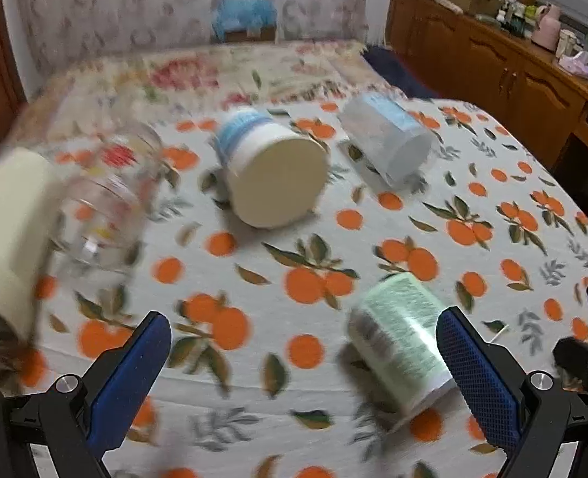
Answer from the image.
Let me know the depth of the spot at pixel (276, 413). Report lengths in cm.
Seen from the camera, the spot at pixel (276, 413) lies at a depth of 16.0cm.
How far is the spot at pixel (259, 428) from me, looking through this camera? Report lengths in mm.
The spot at pixel (259, 428) appears at a camera distance of 154mm.
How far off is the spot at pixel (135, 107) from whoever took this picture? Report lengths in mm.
The spot at pixel (135, 107) is at a depth of 861mm.
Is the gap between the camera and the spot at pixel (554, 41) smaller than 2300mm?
Yes
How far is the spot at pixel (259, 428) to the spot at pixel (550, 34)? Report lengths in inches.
The distance of the spot at pixel (259, 428) from the spot at pixel (550, 34) is about 71.9in.
